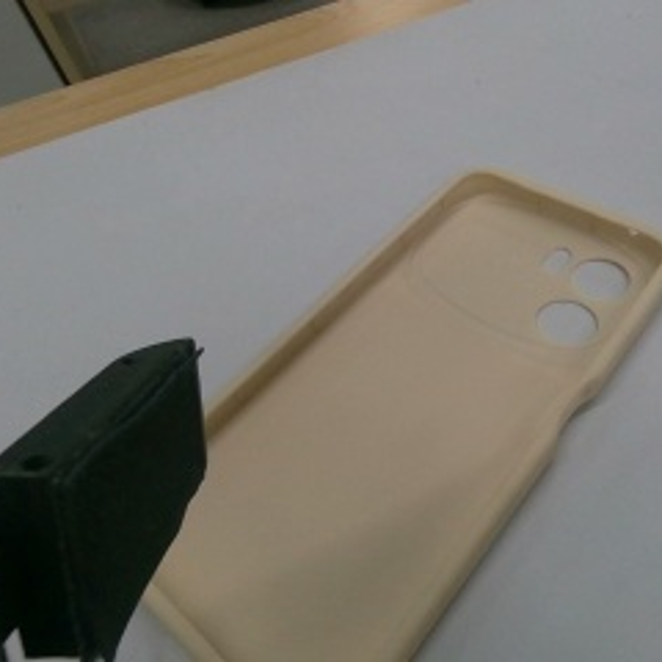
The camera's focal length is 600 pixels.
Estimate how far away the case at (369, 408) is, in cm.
17.5
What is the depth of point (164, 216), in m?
0.234
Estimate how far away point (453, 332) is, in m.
0.185
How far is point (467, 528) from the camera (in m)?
0.146
